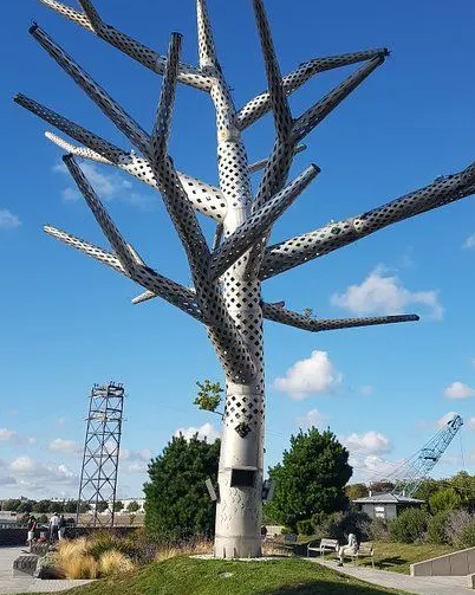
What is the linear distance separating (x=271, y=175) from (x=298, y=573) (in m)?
7.34

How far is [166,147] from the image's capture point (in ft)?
35.9

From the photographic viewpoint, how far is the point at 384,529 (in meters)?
29.0

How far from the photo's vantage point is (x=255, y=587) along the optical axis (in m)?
10.4

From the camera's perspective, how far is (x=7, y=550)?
1223 inches

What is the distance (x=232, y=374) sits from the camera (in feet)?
46.4

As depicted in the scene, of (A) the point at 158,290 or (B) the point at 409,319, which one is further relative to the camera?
(B) the point at 409,319

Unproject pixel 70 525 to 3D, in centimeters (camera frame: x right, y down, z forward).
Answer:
(-859, 1170, 3735)

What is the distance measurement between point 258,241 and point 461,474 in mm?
59588

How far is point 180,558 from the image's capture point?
1379cm

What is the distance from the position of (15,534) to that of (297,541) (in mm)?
14304

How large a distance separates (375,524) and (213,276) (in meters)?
20.4

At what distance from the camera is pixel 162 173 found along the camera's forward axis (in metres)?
11.3

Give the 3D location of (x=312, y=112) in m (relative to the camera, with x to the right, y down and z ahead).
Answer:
(1.47, -3.61, 13.94)

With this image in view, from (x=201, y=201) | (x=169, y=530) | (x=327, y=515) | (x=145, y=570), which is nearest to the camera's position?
(x=145, y=570)

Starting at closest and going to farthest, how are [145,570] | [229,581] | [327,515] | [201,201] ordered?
1. [229,581]
2. [145,570]
3. [201,201]
4. [327,515]

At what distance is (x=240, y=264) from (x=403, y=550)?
14.0 meters

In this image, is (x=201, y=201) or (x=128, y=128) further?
(x=201, y=201)

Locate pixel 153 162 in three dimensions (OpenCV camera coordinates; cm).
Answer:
(-130, -208, 1106)

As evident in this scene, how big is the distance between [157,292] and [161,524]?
9.25 m

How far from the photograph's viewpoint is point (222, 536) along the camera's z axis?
548 inches

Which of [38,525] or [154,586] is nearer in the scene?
[154,586]

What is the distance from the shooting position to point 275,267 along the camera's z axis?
50.5ft
